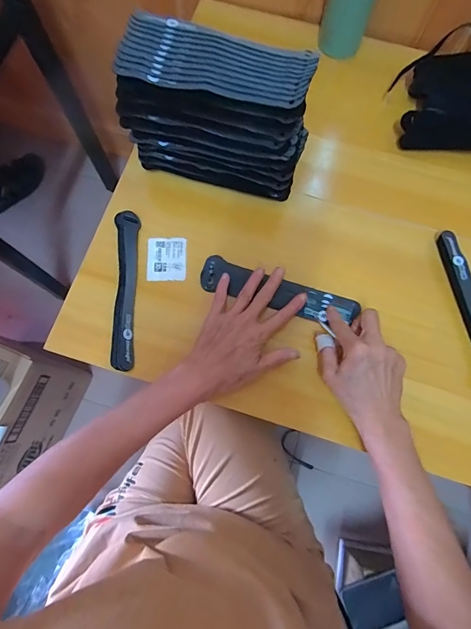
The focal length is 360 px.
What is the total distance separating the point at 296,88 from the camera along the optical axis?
362 mm

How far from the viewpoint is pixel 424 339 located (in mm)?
498

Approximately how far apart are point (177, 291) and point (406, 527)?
0.356 metres

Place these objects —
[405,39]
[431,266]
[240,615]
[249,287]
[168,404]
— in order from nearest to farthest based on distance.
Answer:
1. [240,615]
2. [168,404]
3. [249,287]
4. [431,266]
5. [405,39]

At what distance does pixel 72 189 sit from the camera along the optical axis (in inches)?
43.49

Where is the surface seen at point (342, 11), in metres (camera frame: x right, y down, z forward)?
(0.151, -0.429, 0.512)

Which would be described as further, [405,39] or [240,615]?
[405,39]

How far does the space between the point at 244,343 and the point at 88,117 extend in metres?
0.734

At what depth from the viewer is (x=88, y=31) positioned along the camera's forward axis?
0.695 metres

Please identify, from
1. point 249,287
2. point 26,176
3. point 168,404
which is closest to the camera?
point 168,404

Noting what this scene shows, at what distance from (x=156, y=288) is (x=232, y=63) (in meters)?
0.267

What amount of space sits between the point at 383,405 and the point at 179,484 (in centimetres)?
29.0

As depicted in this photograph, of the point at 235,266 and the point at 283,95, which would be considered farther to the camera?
the point at 235,266

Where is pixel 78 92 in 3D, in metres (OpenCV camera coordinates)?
(-0.344, -0.487, 0.792)

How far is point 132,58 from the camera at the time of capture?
0.383 m

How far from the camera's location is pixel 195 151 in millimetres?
449

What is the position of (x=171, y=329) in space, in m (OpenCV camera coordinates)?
(-0.083, 0.019, 0.468)

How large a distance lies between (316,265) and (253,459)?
0.287m

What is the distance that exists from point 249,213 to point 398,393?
0.309m

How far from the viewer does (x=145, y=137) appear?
447mm

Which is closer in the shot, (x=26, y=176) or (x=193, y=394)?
(x=193, y=394)

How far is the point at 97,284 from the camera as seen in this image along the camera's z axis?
1.567 ft

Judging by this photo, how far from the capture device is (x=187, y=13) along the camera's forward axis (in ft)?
2.040
